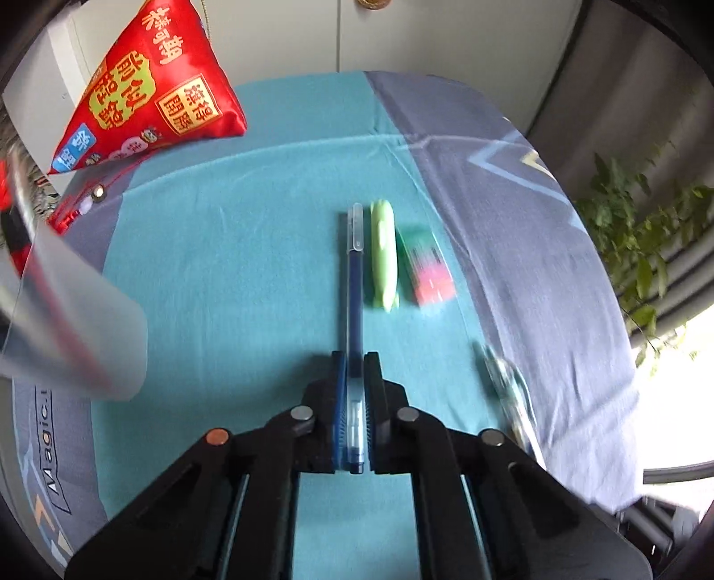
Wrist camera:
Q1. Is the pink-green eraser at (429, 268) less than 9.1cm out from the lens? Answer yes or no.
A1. No

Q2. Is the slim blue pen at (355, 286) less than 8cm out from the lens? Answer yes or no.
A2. No

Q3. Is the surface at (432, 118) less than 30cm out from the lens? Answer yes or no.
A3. Yes

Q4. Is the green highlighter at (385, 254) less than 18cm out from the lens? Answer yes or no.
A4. Yes

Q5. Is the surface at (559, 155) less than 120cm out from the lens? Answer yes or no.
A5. Yes

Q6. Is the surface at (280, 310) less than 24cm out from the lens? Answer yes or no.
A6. Yes

